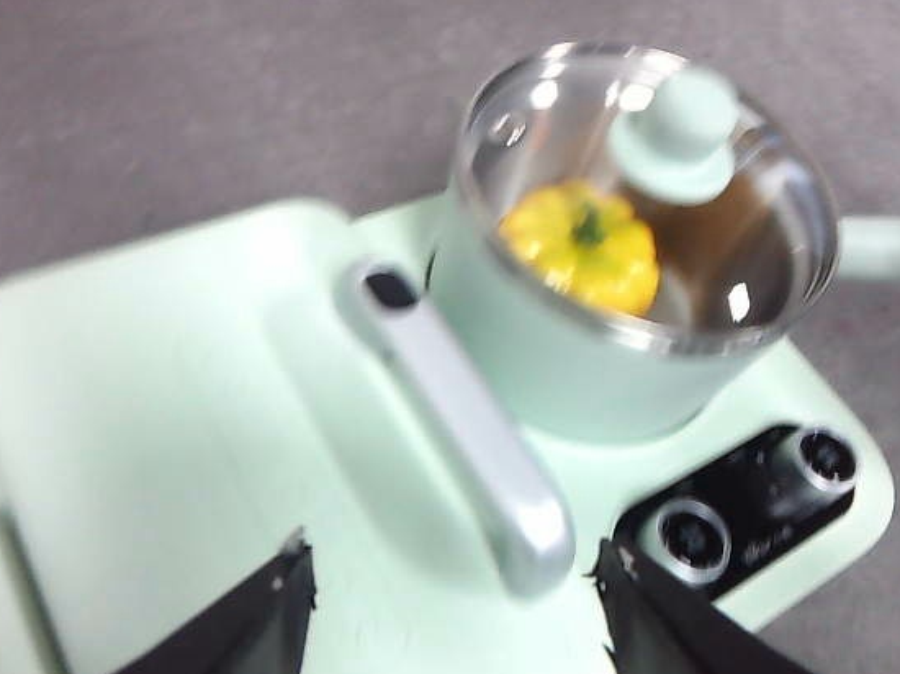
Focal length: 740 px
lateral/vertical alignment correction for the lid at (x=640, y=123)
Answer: Right by 67 mm, up by 65 mm.
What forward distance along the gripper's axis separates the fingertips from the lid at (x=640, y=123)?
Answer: 192 mm.
